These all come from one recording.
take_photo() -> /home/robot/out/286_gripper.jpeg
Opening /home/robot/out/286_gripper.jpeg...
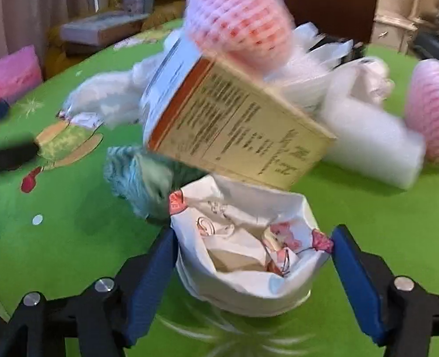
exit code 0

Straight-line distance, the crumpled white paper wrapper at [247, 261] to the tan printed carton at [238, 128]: two inches.
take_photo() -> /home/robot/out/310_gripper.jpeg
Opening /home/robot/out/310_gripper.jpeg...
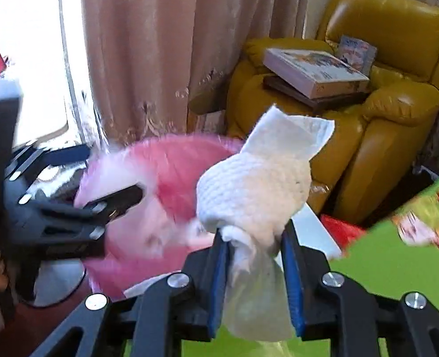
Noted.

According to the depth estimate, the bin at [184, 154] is fifteen inches from the camera.
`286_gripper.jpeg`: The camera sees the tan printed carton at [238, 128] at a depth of five inches.
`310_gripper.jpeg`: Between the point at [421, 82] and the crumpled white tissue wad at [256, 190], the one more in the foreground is the crumpled white tissue wad at [256, 190].
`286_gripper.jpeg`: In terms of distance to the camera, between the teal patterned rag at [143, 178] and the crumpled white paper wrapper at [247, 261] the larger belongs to the teal patterned rag.
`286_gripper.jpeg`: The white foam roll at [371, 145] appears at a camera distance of six inches.
